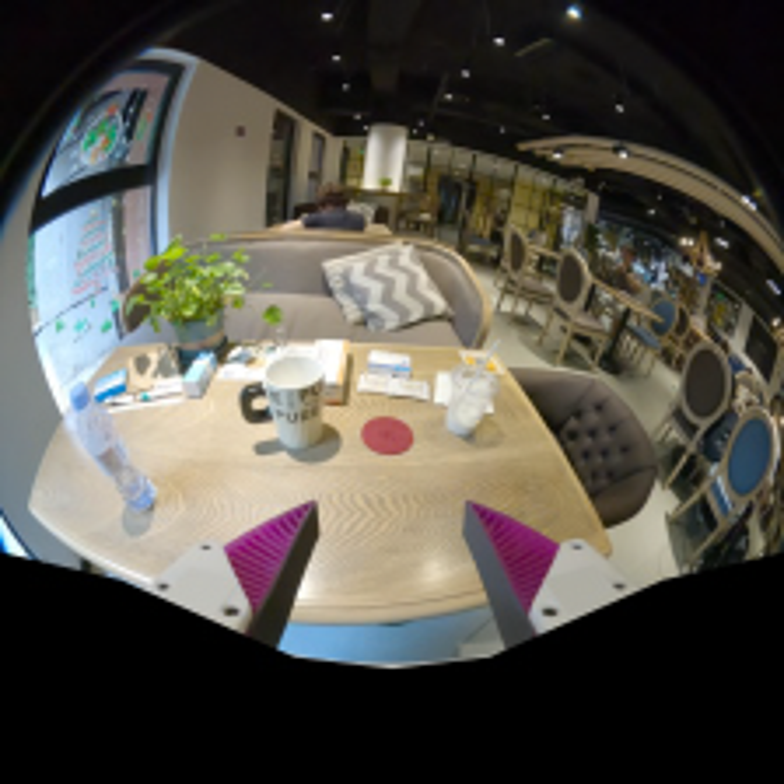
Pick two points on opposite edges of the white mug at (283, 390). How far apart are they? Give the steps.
Real size ≈ 13.1 cm
Edges: (283, 358), (283, 442)
Size in the image = 442 − 358 = 84 px
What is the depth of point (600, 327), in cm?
215.8
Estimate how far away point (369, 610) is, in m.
0.29
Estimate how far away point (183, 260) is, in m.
0.51
